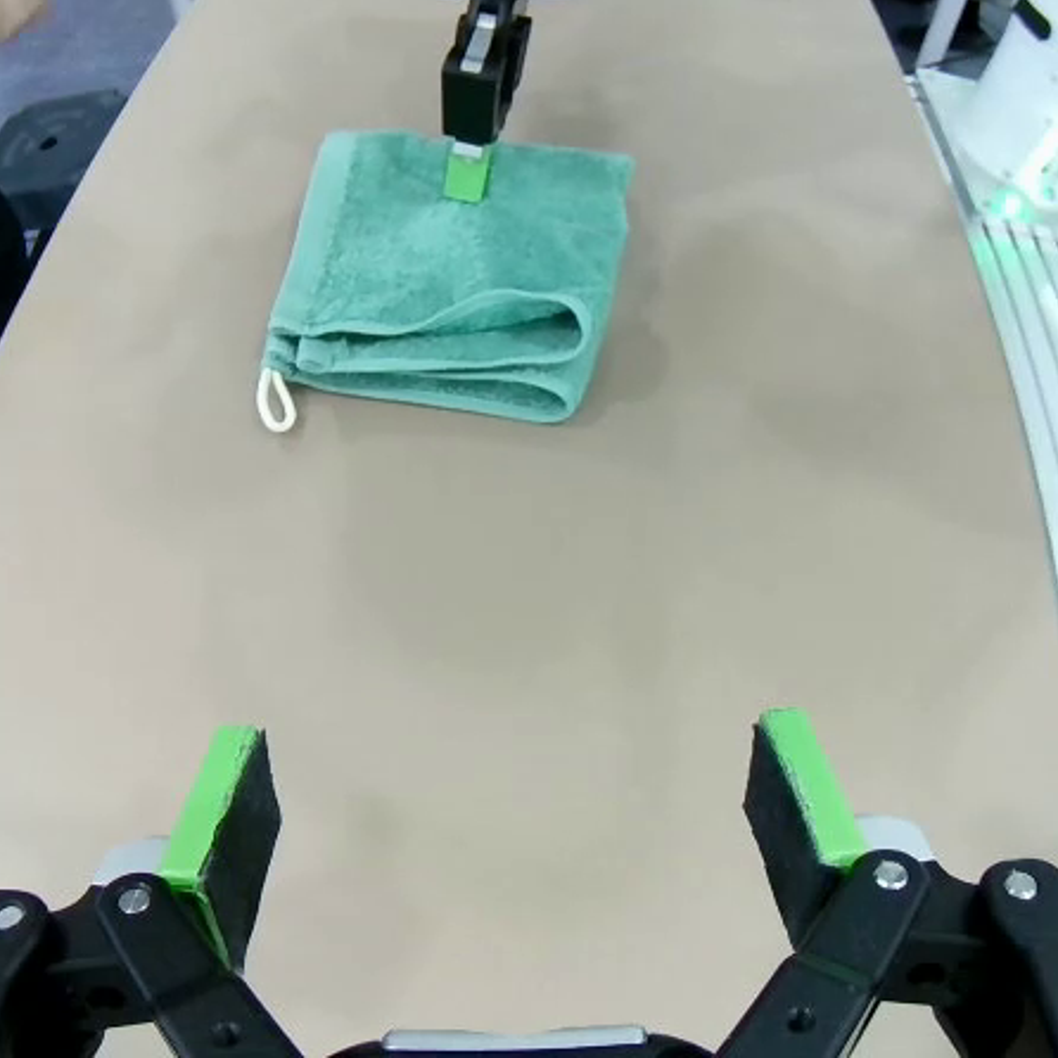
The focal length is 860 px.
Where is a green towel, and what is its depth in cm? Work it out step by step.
Location: (425, 297)
Opposite edges: (289, 264), (612, 295)
Size in the image = sqrt((612 - 289)^2 + (295 - 264)^2) = 324 px
Actual size: about 17.4 cm
Depth = focal length * actual size / size in the image = 860 * 17.4 / 324 = 46.2 cm
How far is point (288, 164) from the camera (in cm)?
51.5
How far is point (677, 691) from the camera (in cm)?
36.2
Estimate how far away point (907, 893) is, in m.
0.088
